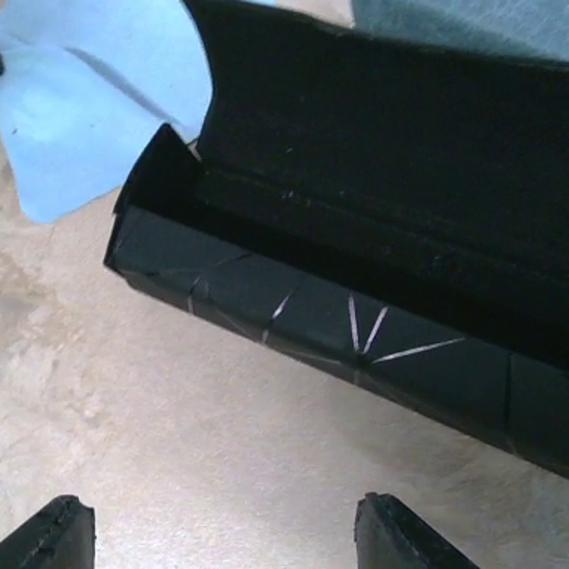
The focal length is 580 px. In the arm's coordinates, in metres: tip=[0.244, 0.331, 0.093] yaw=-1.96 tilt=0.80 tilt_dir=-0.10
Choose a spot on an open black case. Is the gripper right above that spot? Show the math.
Open black case: at (415, 317)
Where the gripper would land: (308, 522)
Offset right in the picture ~ 0.034 m
Offset up in the picture ~ 0.050 m
Picture right, in the arm's axes = (cos(yaw), sin(yaw)) = (cos(-1.96), sin(-1.96)) = (-0.379, -0.925)
Picture up, in the arm's axes = (-sin(yaw), cos(yaw)) = (0.925, -0.379)
Move = offset right * picture right + offset up * picture up = 0.034 * (-0.379, -0.925) + 0.050 * (0.925, -0.379) = (0.033, -0.050) m
Target = tip + move = (0.244, 0.331) + (0.033, -0.050) = (0.277, 0.281) m
Distance to move = sqrt(0.033**2 + (-0.050)**2) = 0.060 m
Lined up (within 0.02 m)? 0.060 >= 0.02, so no
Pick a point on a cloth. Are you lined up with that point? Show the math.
Cloth: at (95, 94)
Where the gripper would land: (308, 522)
Offset right in the picture ~ -0.077 m
Offset up in the picture ~ 0.162 m
Picture right, in the arm's axes = (cos(yaw), sin(yaw)) = (cos(-1.96), sin(-1.96)) = (-0.379, -0.925)
Picture up, in the arm's axes = (-sin(yaw), cos(yaw)) = (0.925, -0.379)
Move = offset right * picture right + offset up * picture up = -0.077 * (-0.379, -0.925) + 0.162 * (0.925, -0.379) = (0.179, 0.010) m
Target = tip + move = (0.244, 0.331) + (0.179, 0.010) = (0.423, 0.341) m
Distance to move = sqrt(0.179**2 + 0.010**2) = 0.179 m
Lined up (within 0.02 m)? 0.179 >= 0.02, so no
